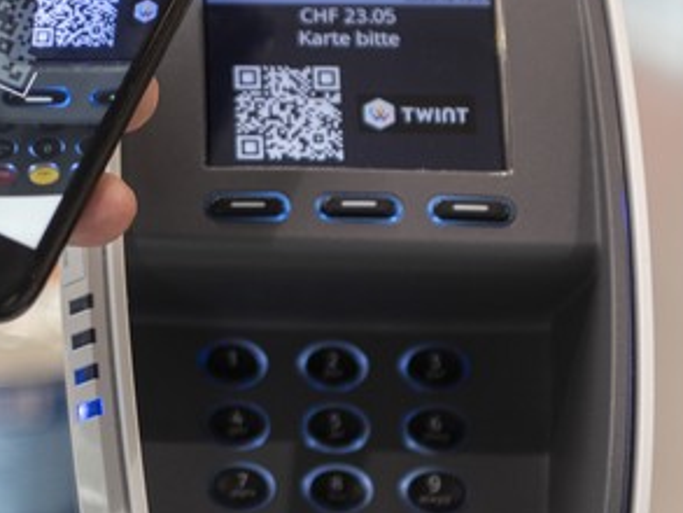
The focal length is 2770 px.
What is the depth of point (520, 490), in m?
0.650
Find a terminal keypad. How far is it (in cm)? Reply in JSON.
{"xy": [339, 493], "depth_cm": 65.0}
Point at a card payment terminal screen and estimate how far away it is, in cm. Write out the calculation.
Location: (355, 75)
Edges: (206, 68), (500, 82)
Span in pixels = √((500 − 206)² + (82 − 68)²) = 294 px
Actual span ≈ 7.0 cm
Depth = focal length × actual span / span in pixels = 2770 × 7.0 / 294 = 66.0 cm
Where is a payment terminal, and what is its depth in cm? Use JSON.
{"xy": [371, 322], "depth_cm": 65.8}
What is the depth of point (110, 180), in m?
0.637
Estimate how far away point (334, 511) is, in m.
0.650
